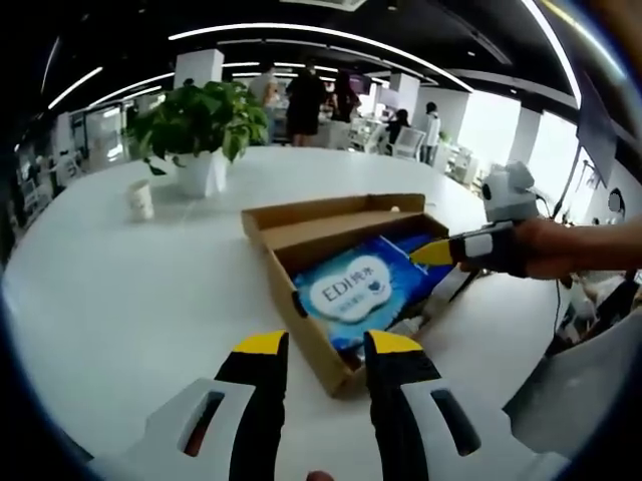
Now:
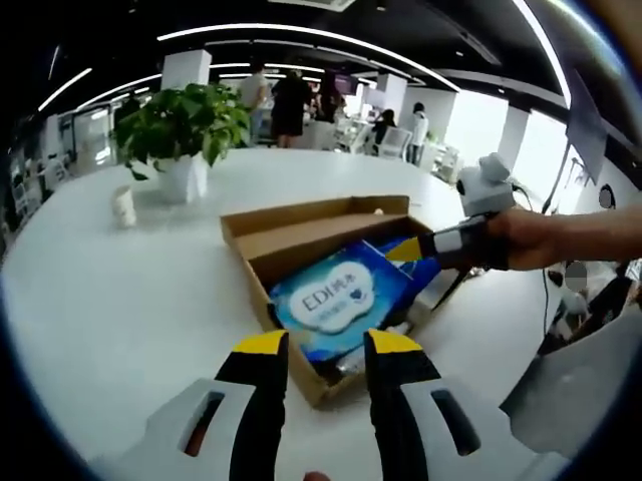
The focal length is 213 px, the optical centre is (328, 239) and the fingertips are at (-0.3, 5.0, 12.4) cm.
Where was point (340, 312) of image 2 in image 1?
[358, 303]
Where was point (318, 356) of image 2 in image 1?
[338, 344]
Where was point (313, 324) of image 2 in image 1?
[333, 314]
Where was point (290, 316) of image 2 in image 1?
[311, 306]
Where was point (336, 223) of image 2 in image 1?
[355, 219]
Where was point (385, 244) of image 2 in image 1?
[402, 240]
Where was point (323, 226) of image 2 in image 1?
[343, 222]
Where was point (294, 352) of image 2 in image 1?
[318, 339]
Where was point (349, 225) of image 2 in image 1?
[367, 221]
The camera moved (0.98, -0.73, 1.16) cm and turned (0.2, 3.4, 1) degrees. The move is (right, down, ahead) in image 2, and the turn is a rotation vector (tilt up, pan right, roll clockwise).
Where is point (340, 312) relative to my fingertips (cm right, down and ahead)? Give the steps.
Same point in image 1: (358, 303)
Lens distortion: small
With the camera's turn undone = (358, 303) rotated by (-0.2, -3.4, -1) degrees = (346, 303)
Parallax in y = 303 - 312 = -9 px, too small to triangulate
Estimated depth ≈ 23.1 cm
Right of the camera ≈ 1.3 cm
Down from the camera ≈ 8.3 cm
From the fingertips = (right, down, depth) - fingertips = (1.3, 8.3, 23.1) - (-0.3, 5.0, 12.4) = (1.6, 3.3, 10.7) cm
Between the fingers? no
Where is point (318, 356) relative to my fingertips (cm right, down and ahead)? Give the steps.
Same point in image 1: (338, 344)
Lens distortion: too large to triangulate
Estimated depth ≈ 19.1 cm
Right of the camera ≈ -1.0 cm
Down from the camera ≈ 11.7 cm
From the fingertips = (right, down, depth) - fingertips = (-1.0, 11.7, 19.1) - (-0.3, 5.0, 12.4) = (-0.7, 6.7, 6.7) cm
Between the fingers? no
